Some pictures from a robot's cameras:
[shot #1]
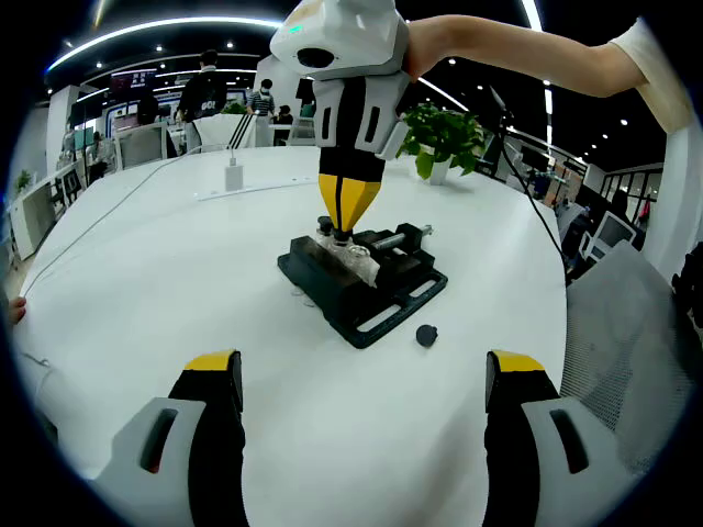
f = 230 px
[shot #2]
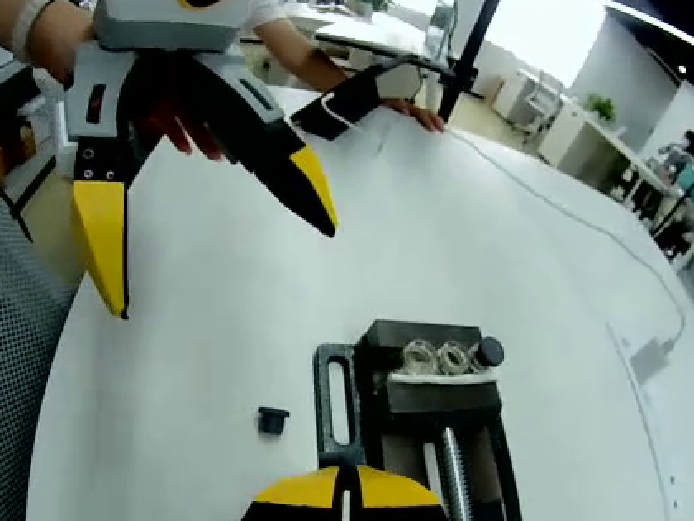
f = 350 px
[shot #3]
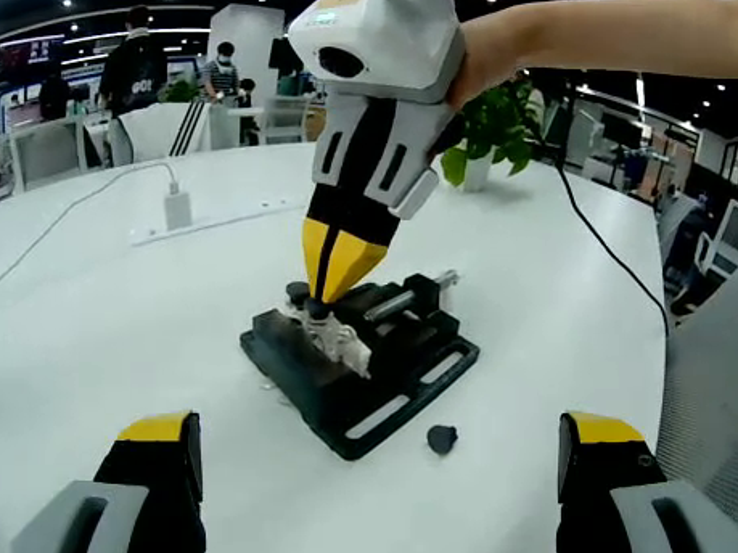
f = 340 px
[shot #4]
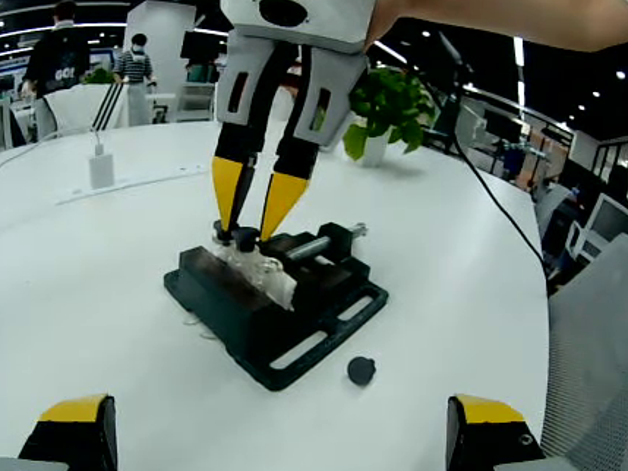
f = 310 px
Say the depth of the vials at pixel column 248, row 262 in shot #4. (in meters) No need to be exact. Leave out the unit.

0.20

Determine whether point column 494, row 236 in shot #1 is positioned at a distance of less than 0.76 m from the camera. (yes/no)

Yes

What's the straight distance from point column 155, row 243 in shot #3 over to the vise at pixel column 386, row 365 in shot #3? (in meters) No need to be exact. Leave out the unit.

0.38

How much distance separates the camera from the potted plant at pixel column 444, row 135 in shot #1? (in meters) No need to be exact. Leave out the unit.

0.64

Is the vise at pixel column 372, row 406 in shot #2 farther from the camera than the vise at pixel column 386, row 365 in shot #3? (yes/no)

No

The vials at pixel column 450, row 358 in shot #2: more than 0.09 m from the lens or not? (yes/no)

Yes

